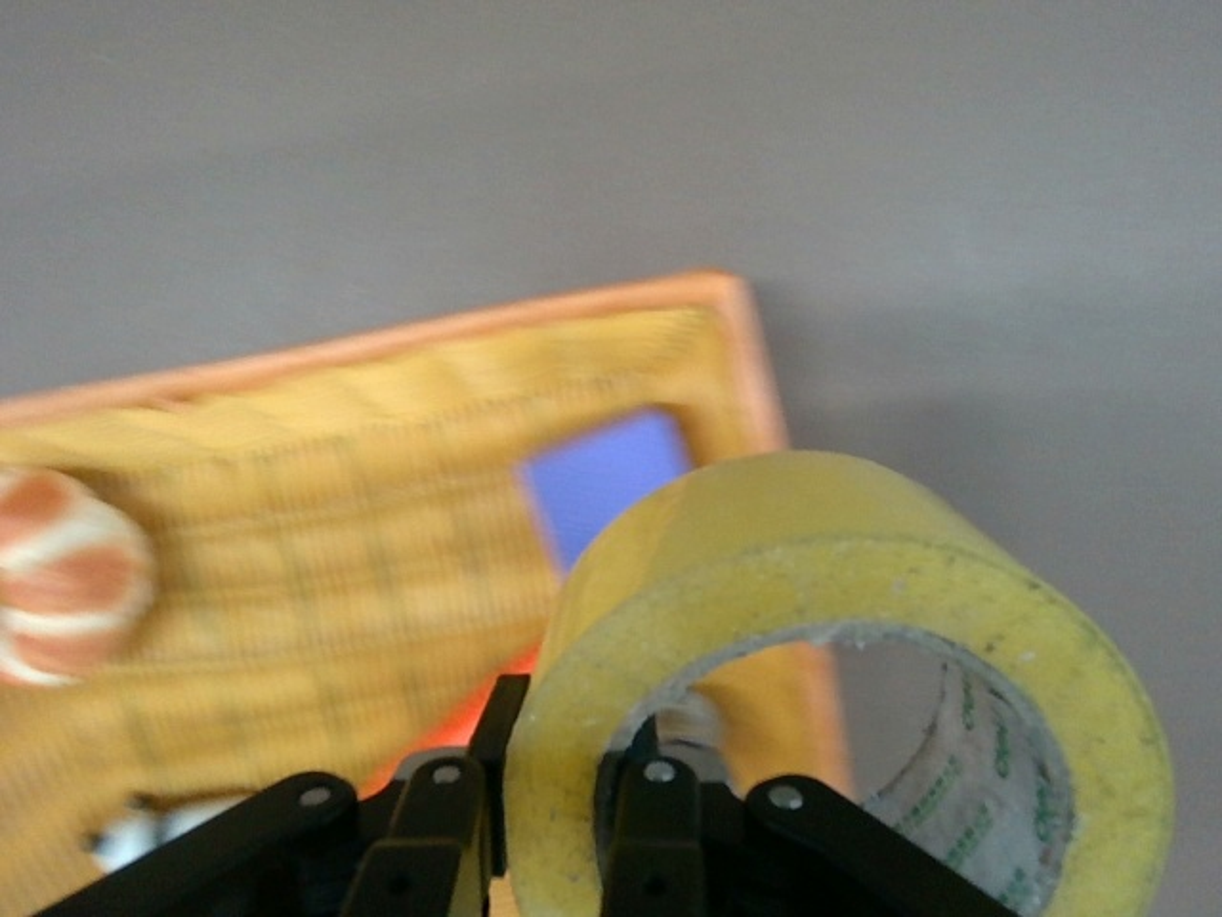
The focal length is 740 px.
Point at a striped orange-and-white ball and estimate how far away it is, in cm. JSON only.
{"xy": [67, 598], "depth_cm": 31.5}
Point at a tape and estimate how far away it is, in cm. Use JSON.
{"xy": [841, 631], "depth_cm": 11.2}
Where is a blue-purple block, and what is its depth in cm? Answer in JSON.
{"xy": [608, 482], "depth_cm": 29.6}
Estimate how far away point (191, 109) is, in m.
0.333
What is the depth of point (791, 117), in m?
0.338
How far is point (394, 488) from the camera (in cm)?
35.6
